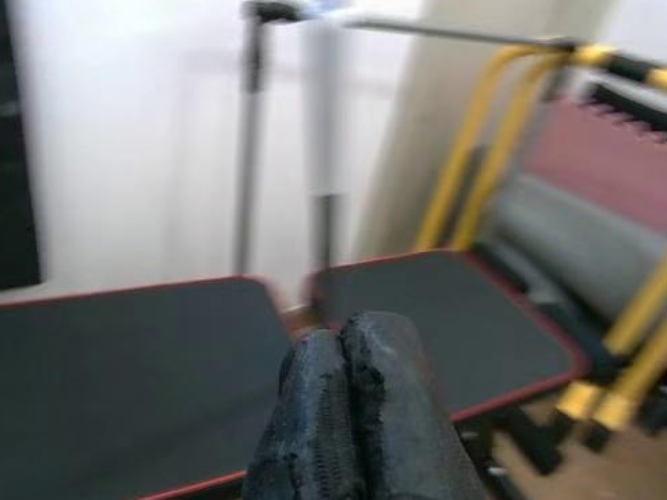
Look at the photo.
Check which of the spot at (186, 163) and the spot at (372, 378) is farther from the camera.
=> The spot at (186, 163).
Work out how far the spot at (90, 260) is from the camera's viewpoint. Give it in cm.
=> 80.9 cm.
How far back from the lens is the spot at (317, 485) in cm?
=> 6.2 cm.
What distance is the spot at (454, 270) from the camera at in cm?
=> 86.2 cm.
